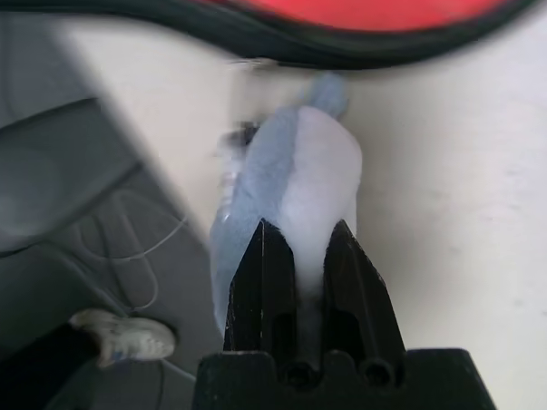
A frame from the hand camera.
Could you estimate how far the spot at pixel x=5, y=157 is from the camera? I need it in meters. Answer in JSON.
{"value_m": 0.253}

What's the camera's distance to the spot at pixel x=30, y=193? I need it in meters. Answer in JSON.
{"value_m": 0.263}

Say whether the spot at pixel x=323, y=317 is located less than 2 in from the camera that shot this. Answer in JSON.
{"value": false}

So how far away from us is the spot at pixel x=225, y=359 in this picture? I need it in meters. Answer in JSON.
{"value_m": 0.065}

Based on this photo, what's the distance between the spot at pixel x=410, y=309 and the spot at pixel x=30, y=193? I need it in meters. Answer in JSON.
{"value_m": 0.273}

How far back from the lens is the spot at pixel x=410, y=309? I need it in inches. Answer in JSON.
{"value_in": 7.6}

